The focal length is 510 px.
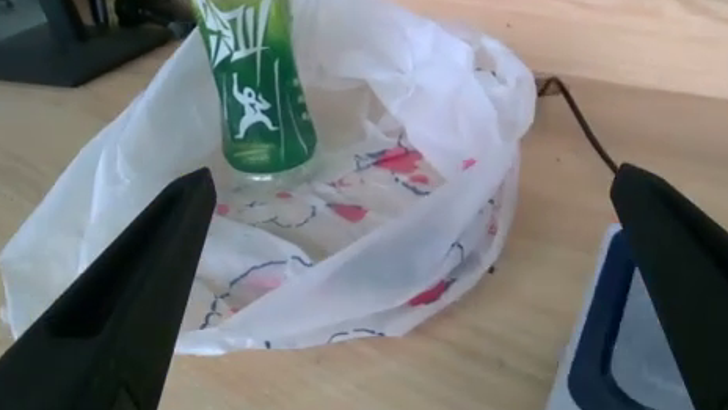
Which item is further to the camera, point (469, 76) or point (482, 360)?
point (469, 76)

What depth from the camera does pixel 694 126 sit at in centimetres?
42.8

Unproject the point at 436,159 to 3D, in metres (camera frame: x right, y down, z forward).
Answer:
(0.056, -0.035, 0.391)

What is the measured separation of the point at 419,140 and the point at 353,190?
0.244 ft

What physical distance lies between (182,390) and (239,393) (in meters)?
0.03

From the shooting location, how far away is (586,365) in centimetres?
17.1

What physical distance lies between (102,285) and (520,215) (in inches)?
11.47

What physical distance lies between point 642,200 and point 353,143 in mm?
326

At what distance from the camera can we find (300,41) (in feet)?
1.38

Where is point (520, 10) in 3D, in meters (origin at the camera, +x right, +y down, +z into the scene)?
(0.160, -0.200, 0.521)

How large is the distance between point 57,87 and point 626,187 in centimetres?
65.8

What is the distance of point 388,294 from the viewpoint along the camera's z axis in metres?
0.26

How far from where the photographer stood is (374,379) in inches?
9.60

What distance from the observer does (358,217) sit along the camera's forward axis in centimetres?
34.8

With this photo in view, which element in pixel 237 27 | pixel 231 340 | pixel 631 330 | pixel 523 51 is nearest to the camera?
pixel 631 330

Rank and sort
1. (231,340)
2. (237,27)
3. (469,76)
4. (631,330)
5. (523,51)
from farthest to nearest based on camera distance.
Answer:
(523,51)
(469,76)
(237,27)
(231,340)
(631,330)

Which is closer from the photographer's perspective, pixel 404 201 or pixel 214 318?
pixel 214 318

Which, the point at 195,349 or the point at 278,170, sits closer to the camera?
the point at 195,349

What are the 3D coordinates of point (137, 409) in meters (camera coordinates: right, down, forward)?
(-0.036, 0.033, 0.084)

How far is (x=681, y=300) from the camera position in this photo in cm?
9.2

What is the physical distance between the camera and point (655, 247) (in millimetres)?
102

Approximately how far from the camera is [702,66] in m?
0.46

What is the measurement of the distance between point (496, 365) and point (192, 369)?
5.80 inches
